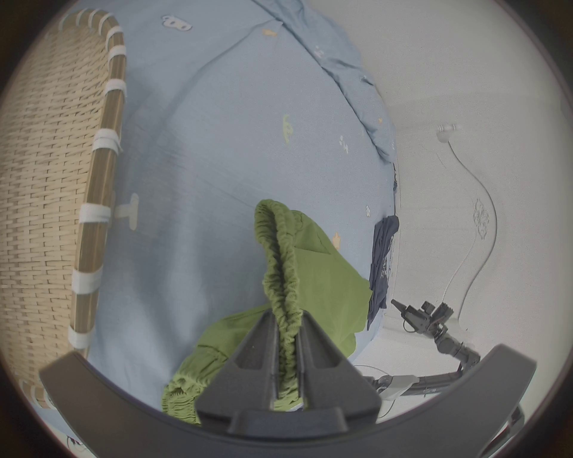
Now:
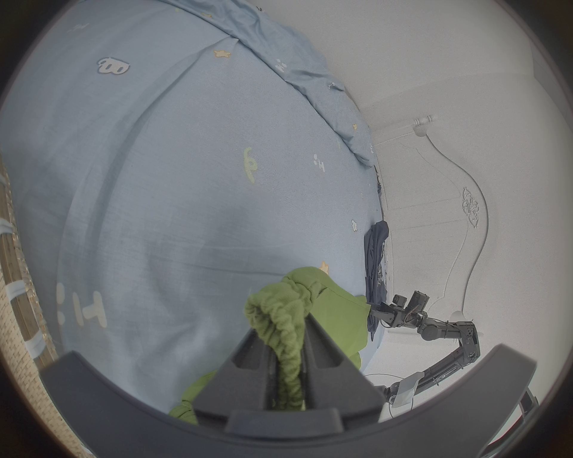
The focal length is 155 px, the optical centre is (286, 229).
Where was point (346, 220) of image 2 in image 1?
[361, 203]
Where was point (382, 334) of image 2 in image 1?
[378, 327]
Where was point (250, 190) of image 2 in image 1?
[285, 148]
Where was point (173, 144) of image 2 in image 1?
[227, 95]
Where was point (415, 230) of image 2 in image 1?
[425, 232]
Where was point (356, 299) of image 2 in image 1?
[362, 278]
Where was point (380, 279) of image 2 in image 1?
[384, 272]
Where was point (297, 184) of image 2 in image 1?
[323, 156]
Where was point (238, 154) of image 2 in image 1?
[278, 117]
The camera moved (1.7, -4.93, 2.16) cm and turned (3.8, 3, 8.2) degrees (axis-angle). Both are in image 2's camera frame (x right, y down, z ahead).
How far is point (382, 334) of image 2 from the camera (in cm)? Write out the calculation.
Match in image 1: (378, 327)
Lens distortion: too large to triangulate
Estimated depth ≈ 65.4 cm
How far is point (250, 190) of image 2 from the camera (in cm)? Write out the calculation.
Match in image 1: (285, 148)
Lens distortion: too large to triangulate
Estimated depth ≈ 18.8 cm
